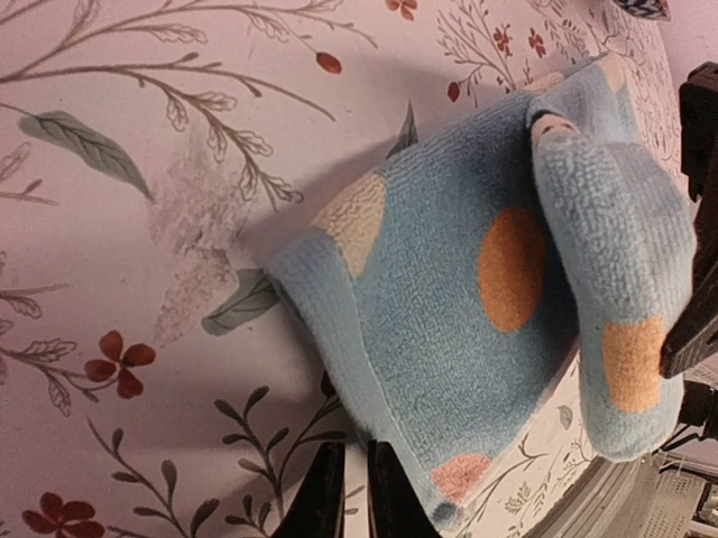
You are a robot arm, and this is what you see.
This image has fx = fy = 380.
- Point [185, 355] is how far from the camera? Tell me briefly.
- Roughly 77 mm.
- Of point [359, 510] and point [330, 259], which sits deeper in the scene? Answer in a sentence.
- Point [359, 510] lies farther out.
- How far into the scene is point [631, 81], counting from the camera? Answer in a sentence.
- The camera is 259 mm from point [631, 81].
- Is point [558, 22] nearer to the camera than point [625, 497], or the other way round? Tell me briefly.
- Closer: point [558, 22]
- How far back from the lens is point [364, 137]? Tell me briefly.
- Around 101 mm.
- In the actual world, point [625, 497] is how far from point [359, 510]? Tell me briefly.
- Close to 451 mm.
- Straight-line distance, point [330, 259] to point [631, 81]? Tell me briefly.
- Roughly 352 mm.
